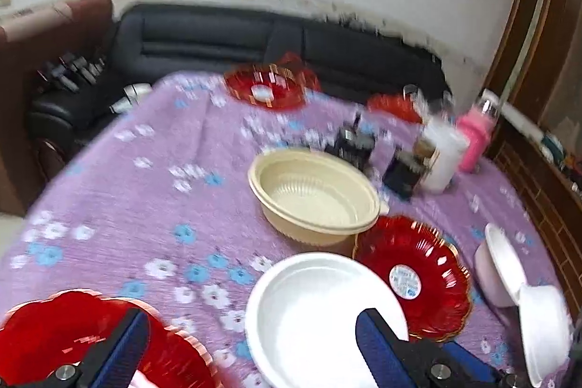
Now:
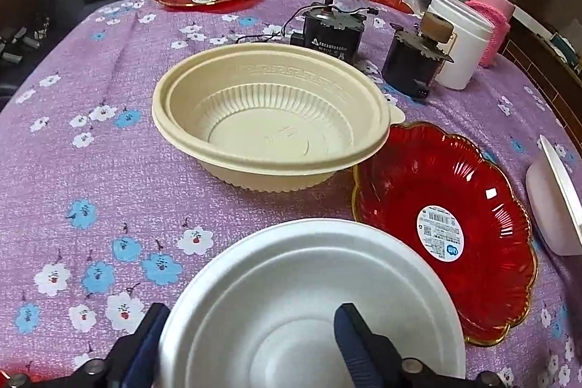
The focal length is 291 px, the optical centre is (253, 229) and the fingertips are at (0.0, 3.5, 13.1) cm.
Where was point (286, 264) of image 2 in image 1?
[314, 274]
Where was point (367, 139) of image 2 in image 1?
[365, 220]
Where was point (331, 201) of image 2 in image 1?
[340, 252]
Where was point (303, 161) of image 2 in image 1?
[328, 226]
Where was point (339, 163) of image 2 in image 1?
[348, 230]
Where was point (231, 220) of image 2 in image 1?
[283, 256]
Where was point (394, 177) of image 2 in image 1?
[377, 245]
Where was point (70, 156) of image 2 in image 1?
[172, 194]
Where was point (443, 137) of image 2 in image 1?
[412, 225]
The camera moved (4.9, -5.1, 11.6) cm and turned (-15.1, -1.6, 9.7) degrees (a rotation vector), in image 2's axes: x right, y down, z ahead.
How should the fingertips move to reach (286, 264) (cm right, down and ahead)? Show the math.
Same point in image 1: (314, 274)
Lens distortion: small
With the camera's turn undone = (314, 274) rotated by (15.1, 1.6, -9.7) degrees = (323, 186)
Parallax in y = 186 - 264 = -78 px
Pixels from centre = 186 - 229 = -43 px
Depth = (focal length × move down - pixels from centre × move ahead) / parallax = (291 × (-5.1) - (-43) × 11.6) / (-78) = (-1484.1 - (-498.8)) / (-78) = -985.3 / (-78) = 12.6 cm
Right of the camera = (x - centre x) × depth / focal length = (286 - 253) × 12.6 / 291 = 1.4 cm
Down from the camera = (y - centre y) × depth / focal length = (264 - 229) × 12.6 / 291 = 1.5 cm
Offset = (right, down, depth) - fingertips = (1.4, 1.5, 12.6) - (0.0, 3.5, 13.1) = (1.4, -2.0, -0.5) cm
Between the fingers? no
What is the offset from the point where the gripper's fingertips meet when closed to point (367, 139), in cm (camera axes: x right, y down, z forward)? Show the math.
Same point in image 1: (365, 220)
Lens distortion: too large to triangulate
Depth by eye ≈ 13.4 cm
Right of the camera ≈ 5.8 cm
Down from the camera ≈ -4.6 cm
Offset = (right, down, depth) - fingertips = (5.8, -4.6, 13.4) - (0.0, 3.5, 13.1) = (5.8, -8.1, 0.3) cm
Between the fingers? no
